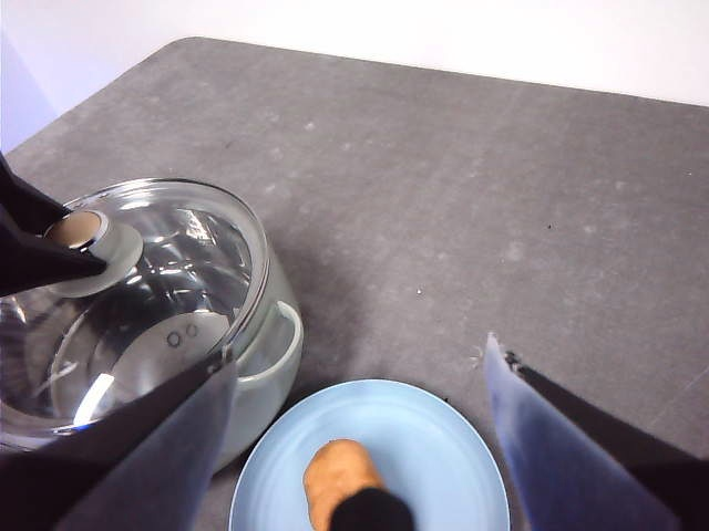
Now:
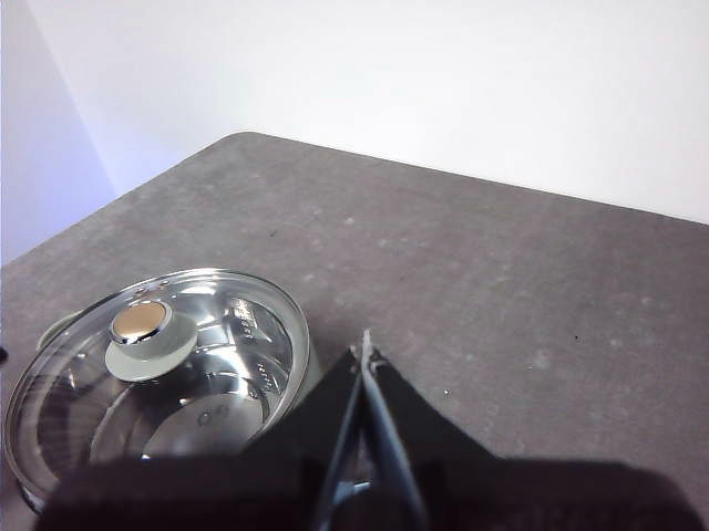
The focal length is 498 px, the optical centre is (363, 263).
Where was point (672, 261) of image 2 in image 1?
[647, 143]
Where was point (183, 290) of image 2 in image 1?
[125, 205]
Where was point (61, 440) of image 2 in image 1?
[15, 369]
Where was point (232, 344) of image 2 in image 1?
[189, 262]
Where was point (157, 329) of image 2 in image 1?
[93, 239]
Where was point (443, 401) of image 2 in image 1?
[416, 300]
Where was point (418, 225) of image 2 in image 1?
[383, 125]
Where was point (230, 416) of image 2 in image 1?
[199, 334]
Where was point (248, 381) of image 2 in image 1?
[213, 298]
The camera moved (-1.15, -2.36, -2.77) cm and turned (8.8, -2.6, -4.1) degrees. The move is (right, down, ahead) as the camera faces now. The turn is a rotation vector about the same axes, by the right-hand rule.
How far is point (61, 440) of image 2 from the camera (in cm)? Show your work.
Same point in image 1: (15, 369)
Lens distortion: small
Without the rotation = (15, 369) rotated by (-8.8, 2.6, 4.1) degrees = (25, 422)
Parallax in x = 25 - 61 = -36 px
Pixels from centre = 25 - 363 = -338 px
Depth = (focal length · move right - pixels from centre · move ahead) / parallax = (498 · (-1.15) - (-338) · (-2.77)) / (-36) = (-572.7 - 936.26) / (-36) = -1508.96 / (-36) = 41.9 cm
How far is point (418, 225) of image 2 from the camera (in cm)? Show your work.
Same point in image 1: (383, 125)
Lens distortion: small
Without the rotation = (383, 125) rotated by (-8.8, 2.6, 4.1) degrees = (412, 207)
Parallax in y = 207 - 225 = -18 px
Pixels from centre = 207 - 263 = -56 px
Depth = (focal length · move down - pixels from centre · move ahead) / parallax = (498 · (-2.36) - (-56) · (-2.77)) / (-18) = (-1175.28 - 155.12) / (-18) = -1330.4 / (-18) = 73.9 cm
